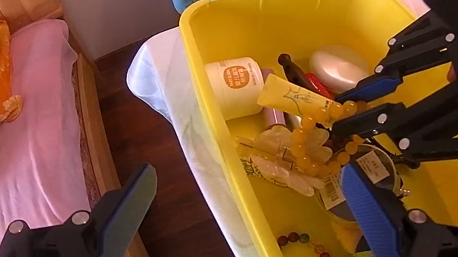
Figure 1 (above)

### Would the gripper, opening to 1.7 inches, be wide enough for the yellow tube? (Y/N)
Y.

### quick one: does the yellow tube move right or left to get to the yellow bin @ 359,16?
Right.

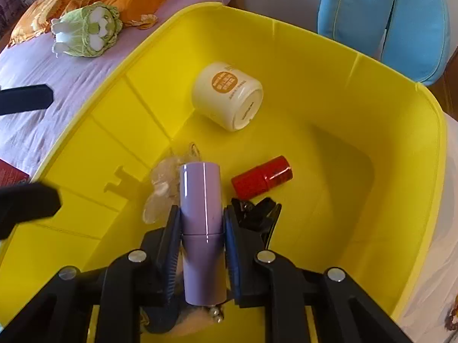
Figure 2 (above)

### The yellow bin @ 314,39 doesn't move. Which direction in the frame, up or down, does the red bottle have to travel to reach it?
Up.

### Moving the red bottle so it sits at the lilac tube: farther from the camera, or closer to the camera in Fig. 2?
Closer.

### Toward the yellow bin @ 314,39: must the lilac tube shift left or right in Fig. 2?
Right.

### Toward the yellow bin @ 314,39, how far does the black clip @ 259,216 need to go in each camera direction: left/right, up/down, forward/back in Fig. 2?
Right: 1.5 inches, up: 5.4 inches, back: 1.3 inches.

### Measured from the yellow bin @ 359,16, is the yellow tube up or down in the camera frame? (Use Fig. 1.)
Down.

